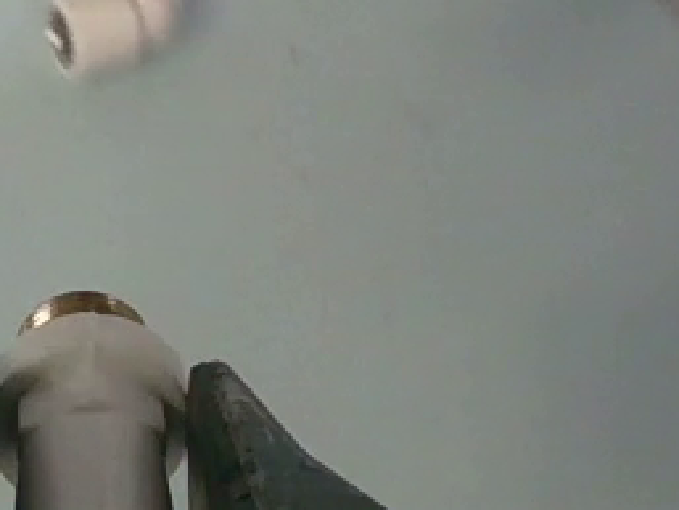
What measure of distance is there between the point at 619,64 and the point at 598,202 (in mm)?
87

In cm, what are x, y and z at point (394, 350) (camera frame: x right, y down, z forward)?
(2.0, 3.9, 48.6)

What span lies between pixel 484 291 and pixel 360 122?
94 mm

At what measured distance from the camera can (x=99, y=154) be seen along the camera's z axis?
475 mm

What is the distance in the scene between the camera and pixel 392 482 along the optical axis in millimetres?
458

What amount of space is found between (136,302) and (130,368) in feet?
1.049

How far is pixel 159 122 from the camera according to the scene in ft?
1.620

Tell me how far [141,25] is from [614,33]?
25.8cm

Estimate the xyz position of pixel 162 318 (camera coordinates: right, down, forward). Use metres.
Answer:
(-0.071, 0.025, 0.452)

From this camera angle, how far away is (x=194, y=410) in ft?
0.414

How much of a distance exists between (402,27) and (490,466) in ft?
0.711

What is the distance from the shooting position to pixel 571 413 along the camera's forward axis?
504 millimetres

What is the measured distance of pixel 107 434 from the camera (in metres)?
0.126

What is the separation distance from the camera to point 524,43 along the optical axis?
1.944 ft

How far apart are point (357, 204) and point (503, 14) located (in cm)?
14.8

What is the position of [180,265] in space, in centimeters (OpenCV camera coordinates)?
(-6.6, 0.4, 46.6)

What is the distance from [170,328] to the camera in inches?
17.76

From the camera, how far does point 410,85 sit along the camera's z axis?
1.819ft
